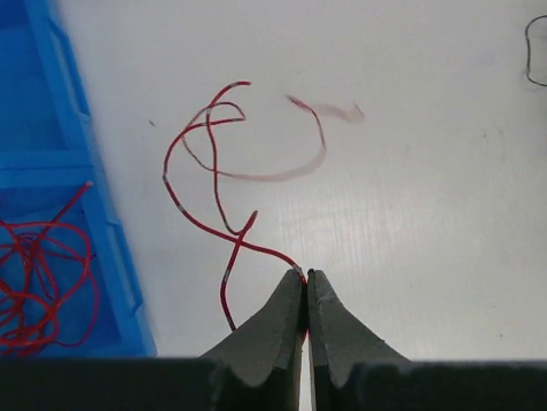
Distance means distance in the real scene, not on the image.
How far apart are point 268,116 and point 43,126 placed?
18.6 cm

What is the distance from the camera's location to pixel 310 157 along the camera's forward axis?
0.399 m

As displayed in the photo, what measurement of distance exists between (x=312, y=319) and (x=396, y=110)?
1.121ft

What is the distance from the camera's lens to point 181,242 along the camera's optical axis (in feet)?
1.286

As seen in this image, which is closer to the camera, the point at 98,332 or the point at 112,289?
the point at 112,289

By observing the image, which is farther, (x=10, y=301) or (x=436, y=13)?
(x=436, y=13)

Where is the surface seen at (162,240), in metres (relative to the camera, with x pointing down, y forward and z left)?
(0.030, 0.391, 0.095)

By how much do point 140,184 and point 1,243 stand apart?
0.116 metres

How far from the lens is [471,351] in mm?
403

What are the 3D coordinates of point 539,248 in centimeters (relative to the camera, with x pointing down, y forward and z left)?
(4.1, 41.0, -25.4)

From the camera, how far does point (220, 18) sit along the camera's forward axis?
0.401m

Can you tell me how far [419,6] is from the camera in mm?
411

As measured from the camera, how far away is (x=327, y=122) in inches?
15.80

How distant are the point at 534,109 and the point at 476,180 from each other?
91 millimetres

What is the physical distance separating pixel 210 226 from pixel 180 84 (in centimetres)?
12.4

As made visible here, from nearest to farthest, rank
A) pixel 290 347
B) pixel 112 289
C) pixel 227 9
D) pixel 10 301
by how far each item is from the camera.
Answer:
pixel 290 347 < pixel 112 289 < pixel 10 301 < pixel 227 9

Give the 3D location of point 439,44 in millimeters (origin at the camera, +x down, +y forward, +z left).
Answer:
(-148, 410, -153)

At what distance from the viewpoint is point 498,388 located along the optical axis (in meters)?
0.030

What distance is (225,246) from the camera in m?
0.393

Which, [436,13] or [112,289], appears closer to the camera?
[112,289]

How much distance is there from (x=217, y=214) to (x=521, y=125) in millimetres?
295

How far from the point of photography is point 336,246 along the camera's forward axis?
39.8 cm

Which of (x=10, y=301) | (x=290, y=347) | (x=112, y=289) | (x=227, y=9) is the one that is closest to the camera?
(x=290, y=347)
